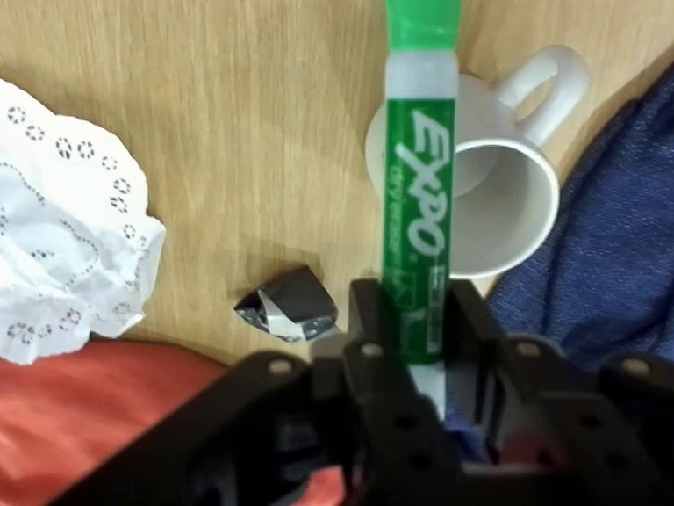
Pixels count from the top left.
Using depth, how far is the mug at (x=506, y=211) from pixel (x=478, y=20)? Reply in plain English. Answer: About 12.0 centimeters apart.
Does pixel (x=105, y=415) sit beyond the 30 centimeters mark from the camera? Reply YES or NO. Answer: YES
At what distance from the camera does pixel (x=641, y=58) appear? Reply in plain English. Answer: Somewhere near 43.6 centimeters.
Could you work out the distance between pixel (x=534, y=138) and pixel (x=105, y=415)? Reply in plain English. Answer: About 36.9 centimeters.
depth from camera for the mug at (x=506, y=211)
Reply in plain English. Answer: Maybe 41.1 centimeters.
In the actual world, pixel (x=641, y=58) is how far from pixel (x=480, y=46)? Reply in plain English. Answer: Best guess: 10.9 centimeters.
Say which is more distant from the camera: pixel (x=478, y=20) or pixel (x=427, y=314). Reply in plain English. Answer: pixel (x=478, y=20)
